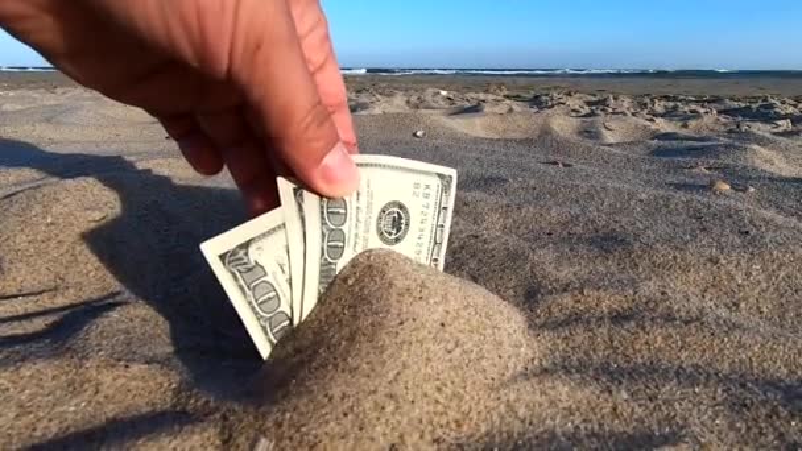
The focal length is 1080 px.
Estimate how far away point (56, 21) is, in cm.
33.3
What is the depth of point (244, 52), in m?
0.328
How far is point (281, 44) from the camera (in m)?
0.331
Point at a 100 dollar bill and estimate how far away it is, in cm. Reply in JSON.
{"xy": [377, 219], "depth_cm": 41.6}
